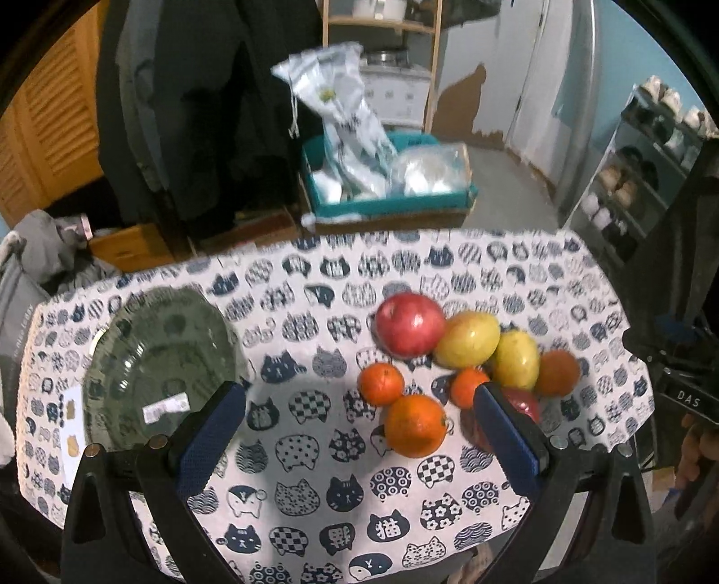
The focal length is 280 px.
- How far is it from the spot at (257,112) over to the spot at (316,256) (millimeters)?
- 370 millimeters.
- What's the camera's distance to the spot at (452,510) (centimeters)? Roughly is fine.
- 20 centimeters.
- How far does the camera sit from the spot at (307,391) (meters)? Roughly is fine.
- 0.26 meters.
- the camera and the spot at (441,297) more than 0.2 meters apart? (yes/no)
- Yes.
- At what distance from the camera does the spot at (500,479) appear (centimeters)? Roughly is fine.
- 22 centimeters.
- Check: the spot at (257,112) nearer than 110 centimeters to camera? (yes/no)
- Yes.
